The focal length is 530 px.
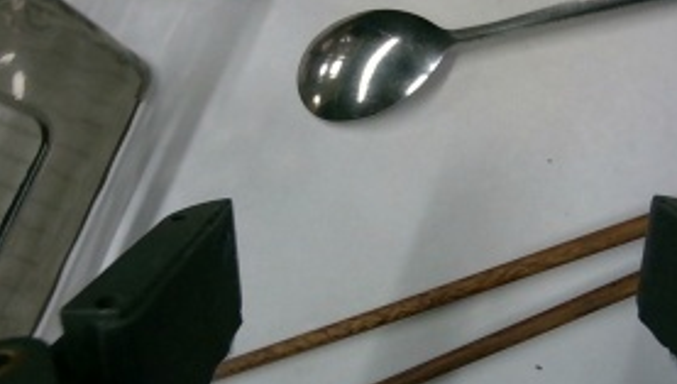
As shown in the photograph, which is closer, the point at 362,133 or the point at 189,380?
the point at 189,380

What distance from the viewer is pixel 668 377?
14.0 cm

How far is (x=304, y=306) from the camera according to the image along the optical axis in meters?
0.170

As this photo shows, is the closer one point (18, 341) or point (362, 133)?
point (18, 341)

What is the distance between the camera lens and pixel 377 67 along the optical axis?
177mm

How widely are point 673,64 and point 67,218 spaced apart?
202 mm

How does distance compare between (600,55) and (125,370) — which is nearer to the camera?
(125,370)

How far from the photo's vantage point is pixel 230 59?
0.195 meters

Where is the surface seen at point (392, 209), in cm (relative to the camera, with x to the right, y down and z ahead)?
(1.8, 0.5, 16.9)

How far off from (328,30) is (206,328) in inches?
4.99

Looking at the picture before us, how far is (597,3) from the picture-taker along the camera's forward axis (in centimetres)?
16.5

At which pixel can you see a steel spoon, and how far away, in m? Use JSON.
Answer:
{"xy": [367, 62], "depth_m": 0.179}

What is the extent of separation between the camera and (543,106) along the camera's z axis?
16.3cm

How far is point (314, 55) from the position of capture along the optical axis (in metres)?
0.185

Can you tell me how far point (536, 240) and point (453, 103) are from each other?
0.051 metres

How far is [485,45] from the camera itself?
6.78 inches

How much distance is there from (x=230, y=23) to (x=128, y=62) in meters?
0.038

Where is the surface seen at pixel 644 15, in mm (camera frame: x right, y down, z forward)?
(99, -57, 161)
